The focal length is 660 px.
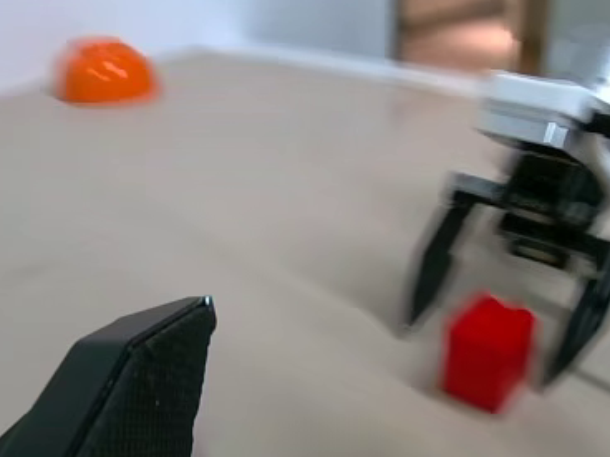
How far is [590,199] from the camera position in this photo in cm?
31.2

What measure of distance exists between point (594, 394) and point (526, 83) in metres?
0.144

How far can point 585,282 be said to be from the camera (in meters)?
0.291

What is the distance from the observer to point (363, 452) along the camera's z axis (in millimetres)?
256

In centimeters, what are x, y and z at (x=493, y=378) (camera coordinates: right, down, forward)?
(7.7, 6.2, 26.0)

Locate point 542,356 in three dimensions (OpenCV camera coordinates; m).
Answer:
(0.115, 0.062, 0.302)

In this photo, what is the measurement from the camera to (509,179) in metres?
0.324

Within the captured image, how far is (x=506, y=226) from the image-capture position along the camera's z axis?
0.337m

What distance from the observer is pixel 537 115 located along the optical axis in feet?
0.936

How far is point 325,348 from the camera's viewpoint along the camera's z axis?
0.320m

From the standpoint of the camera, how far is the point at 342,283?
37.3 cm

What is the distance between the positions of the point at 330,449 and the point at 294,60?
72.3 centimetres

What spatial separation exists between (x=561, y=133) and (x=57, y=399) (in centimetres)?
26.2

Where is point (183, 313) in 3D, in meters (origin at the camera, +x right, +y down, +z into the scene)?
(-0.017, 0.012, 0.095)

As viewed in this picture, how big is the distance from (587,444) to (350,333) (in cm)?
12.6

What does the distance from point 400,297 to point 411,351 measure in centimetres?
4.8

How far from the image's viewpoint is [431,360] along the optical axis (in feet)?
1.005

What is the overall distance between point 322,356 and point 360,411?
0.043m
